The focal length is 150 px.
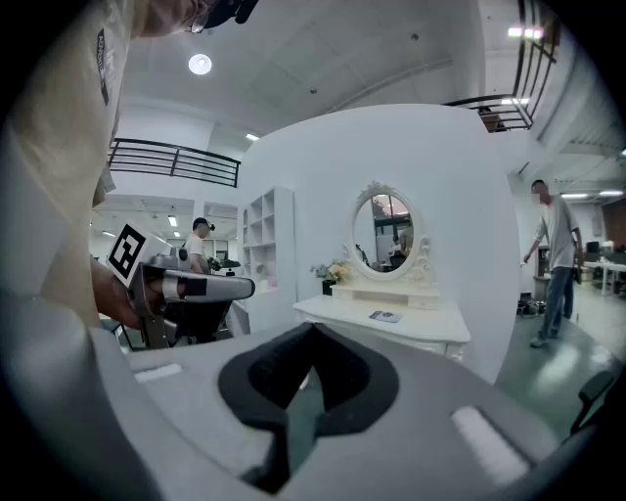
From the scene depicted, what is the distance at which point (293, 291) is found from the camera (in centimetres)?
168.4

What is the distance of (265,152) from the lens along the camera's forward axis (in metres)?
2.347

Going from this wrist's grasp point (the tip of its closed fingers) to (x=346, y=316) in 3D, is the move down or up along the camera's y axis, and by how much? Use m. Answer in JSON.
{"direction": "down", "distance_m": 0.316}

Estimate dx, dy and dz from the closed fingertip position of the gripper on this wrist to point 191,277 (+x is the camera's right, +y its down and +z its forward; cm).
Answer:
(-12.8, -2.3, 2.8)

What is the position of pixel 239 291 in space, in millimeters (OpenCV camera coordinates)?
(-87, 48, 158)

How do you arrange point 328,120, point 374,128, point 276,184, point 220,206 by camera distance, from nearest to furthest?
point 374,128, point 328,120, point 276,184, point 220,206

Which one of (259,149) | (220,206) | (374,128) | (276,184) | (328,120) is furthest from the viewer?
(220,206)

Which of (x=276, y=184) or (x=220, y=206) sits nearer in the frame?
(x=276, y=184)

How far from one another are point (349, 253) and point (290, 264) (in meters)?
0.763

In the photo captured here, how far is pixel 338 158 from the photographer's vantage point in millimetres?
1285

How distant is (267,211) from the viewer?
1725 mm

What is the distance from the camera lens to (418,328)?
0.531m

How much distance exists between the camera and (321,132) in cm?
144.7

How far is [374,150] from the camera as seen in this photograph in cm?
103.5

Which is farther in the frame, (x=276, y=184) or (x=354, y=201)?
(x=276, y=184)

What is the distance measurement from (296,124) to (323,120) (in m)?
0.592

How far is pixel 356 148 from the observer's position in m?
1.147

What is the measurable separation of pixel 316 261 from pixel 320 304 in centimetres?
55.4

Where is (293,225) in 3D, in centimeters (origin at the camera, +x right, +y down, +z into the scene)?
(-23.8, -29.3, 175.5)

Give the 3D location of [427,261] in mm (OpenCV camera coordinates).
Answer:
(721, 75, 800)

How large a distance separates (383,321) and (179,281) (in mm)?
787

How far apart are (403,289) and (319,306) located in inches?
22.65

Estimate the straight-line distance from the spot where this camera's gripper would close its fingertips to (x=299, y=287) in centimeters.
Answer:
162.1

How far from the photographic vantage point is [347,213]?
3.983ft

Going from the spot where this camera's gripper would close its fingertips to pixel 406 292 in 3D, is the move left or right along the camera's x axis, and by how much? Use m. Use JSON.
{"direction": "right", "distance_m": 0.579}

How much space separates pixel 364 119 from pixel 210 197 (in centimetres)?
336.5

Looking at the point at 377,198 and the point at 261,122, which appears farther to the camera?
the point at 261,122
